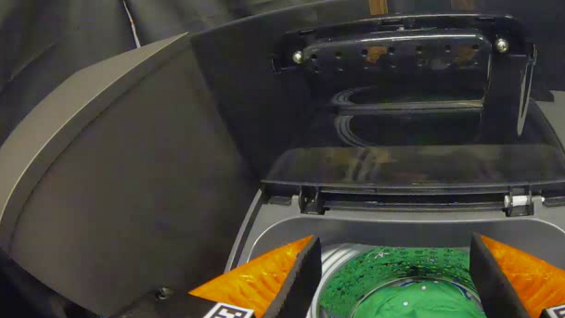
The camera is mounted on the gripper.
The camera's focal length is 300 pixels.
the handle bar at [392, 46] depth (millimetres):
189
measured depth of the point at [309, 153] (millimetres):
328
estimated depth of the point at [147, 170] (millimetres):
271
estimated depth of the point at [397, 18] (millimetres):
176
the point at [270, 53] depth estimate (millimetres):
250
